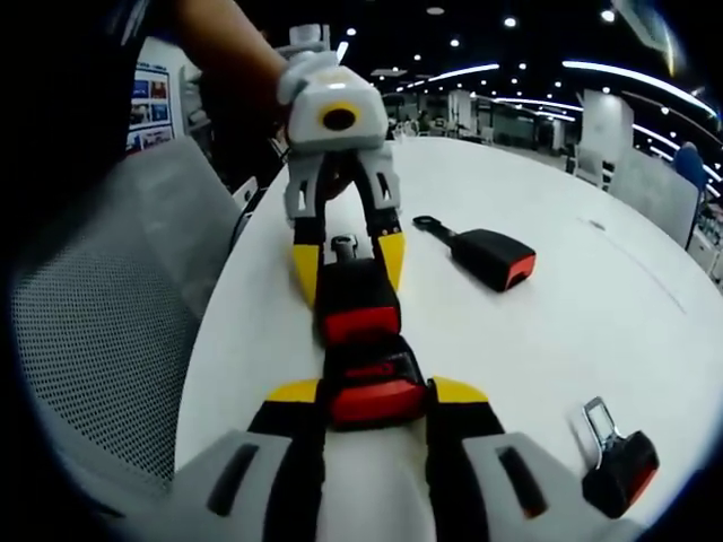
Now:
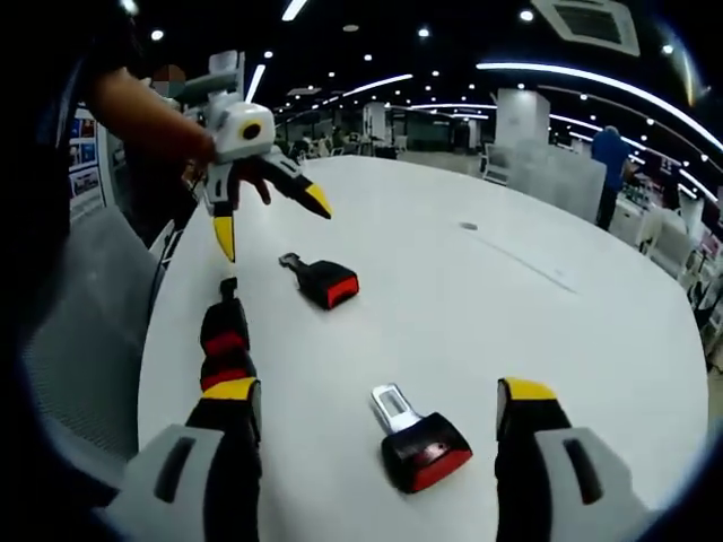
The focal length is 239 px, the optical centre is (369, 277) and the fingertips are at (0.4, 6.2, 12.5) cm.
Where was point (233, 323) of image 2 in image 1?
[381, 295]
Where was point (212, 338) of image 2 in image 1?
[345, 311]
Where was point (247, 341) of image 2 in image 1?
[400, 320]
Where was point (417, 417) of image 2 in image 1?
[620, 438]
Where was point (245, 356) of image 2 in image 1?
[404, 341]
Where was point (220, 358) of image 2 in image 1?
[365, 341]
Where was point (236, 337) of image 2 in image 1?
[390, 314]
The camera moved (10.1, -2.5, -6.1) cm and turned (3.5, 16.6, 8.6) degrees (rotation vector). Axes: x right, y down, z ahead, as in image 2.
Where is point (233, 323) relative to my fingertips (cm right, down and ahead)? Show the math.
Same point in image 1: (381, 295)
Lens distortion: too large to triangulate
Depth ≈ 20.2 cm
Right of the camera ≈ -13.2 cm
Down from the camera ≈ 4.5 cm
Offset = (right, down, depth) - fingertips = (-13.2, 4.5, 20.2) - (0.4, 6.2, 12.5) = (-13.6, -1.7, 7.7) cm
If I closed now, would that point be between the fingertips? no
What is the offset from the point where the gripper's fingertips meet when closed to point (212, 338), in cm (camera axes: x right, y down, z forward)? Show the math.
Same point in image 1: (345, 311)
Lens distortion: too large to triangulate
Depth ≈ 18.4 cm
Right of the camera ≈ -14.7 cm
Down from the camera ≈ 5.7 cm
Offset = (right, down, depth) - fingertips = (-14.7, 5.7, 18.4) - (0.4, 6.2, 12.5) = (-15.1, -0.5, 5.9) cm
If I closed now, would that point be between the fingertips? no
